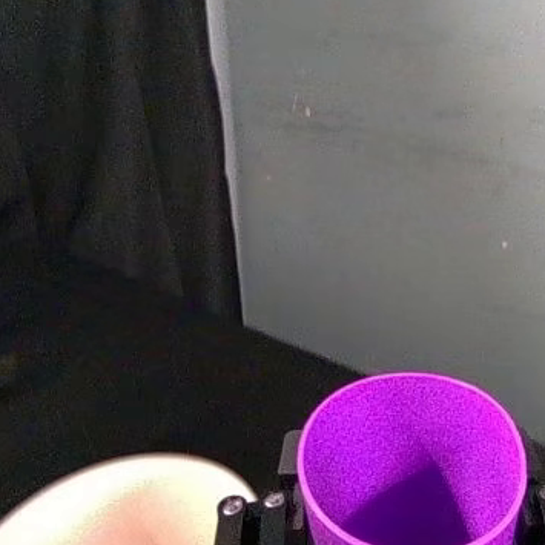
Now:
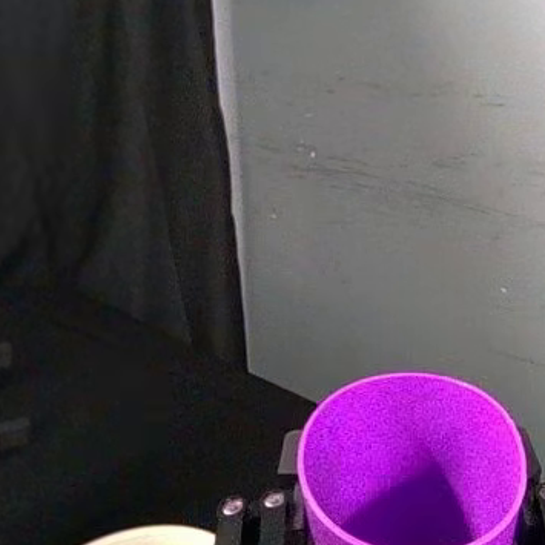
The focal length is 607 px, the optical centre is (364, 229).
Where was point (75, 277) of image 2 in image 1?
[66, 239]
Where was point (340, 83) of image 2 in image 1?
[335, 35]
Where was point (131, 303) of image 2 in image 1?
[124, 266]
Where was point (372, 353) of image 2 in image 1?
[370, 314]
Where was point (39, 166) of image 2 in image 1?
[25, 123]
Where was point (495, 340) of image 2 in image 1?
[495, 295]
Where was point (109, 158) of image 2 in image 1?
[99, 117]
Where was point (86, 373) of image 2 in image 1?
[78, 328]
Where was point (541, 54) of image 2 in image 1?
out of view
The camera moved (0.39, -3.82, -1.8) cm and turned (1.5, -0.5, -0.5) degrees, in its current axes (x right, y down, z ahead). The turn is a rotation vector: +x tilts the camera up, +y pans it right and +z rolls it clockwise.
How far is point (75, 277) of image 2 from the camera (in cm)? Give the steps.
In image 1: (66, 239)
Lens distortion: small
Corrected for the turn = (66, 239) rotated by (-1.5, 0.5, 0.5) degrees = (72, 252)
Parallax in y = 252 − 277 = -25 px
Pixels from centre = 252 − 229 = 23 px
Depth = (focal length × move down − pixels from centre × move ahead) ÷ parallax = (607 × (-3.82) − 23 × (-1.8)) ÷ (-25) = (-2318.74 − (-41.4)) ÷ (-25) = -2277.34 ÷ (-25) = 91.1 cm
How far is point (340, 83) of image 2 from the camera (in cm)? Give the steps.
In image 1: (335, 35)
Lens distortion: small
Corrected for the turn = (335, 35) rotated by (-1.5, 0.5, 0.5) degrees = (342, 52)
Parallax in y = 52 − 83 = -31 px
Pixels from centre = 52 − 229 = -177 px
Depth = (focal length × move down − pixels from centre × move ahead) ÷ parallax = (607 × (-3.82) − (-177) × (-1.8)) ÷ (-31) = (-2318.74 − 318.6) ÷ (-31) = -2637.34 ÷ (-31) = 85.1 cm
